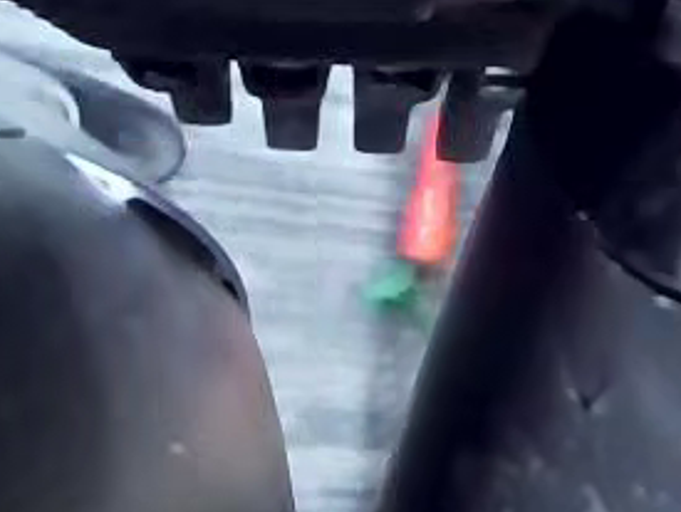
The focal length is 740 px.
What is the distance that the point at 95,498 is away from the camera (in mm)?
88

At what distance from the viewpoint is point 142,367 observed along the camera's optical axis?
0.365ft

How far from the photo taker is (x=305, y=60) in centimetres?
8.8

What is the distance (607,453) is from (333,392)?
1.954 feet

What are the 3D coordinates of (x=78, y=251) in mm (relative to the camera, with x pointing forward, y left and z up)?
(125, 44, 1)

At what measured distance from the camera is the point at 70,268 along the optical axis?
0.120 metres

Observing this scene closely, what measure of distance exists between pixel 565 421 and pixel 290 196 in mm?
564

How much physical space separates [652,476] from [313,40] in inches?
2.04

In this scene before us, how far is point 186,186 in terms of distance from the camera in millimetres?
608

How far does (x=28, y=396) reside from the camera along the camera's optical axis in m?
0.092

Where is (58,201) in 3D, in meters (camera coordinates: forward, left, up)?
(0.139, 0.053, 0.010)

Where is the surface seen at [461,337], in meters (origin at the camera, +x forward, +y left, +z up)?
(0.074, -0.012, -0.008)

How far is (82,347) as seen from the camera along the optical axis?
0.347 ft

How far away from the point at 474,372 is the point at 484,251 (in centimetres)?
1.2

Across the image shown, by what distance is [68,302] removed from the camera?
11.1 centimetres

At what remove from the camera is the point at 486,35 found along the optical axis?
0.074m
